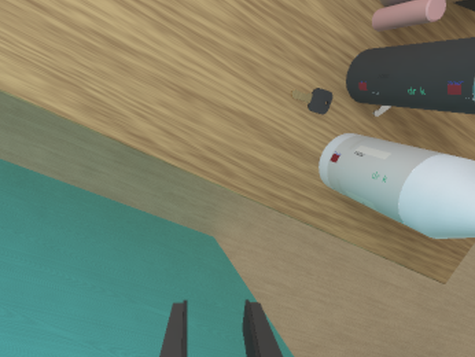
<question>What is the fingertip distance to the can @ (448, 74)? Report lengths in millimeters. Number only.</question>
<answer>235</answer>
<question>Should the arm shift up or down, in the image from its camera, to be aimed at the key @ (315, 99)?</question>
<answer>up</answer>
<question>The cylinder @ (409, 13), left of the hand or right of it?</question>
<answer>right</answer>
<question>What is the vertical displacement of the cylinder @ (409, 13) from the gripper axis in the gripper's frame? Report lengths in millimeters.</question>
<answer>up by 101</answer>
<question>How far forward until the jaws are level with the bottle? Report lengths in millimeters. Number only.</question>
<answer>112</answer>
<question>Self-check: in my camera frame, up or down to aim at the spot at (374, 41)?</question>
<answer>up</answer>
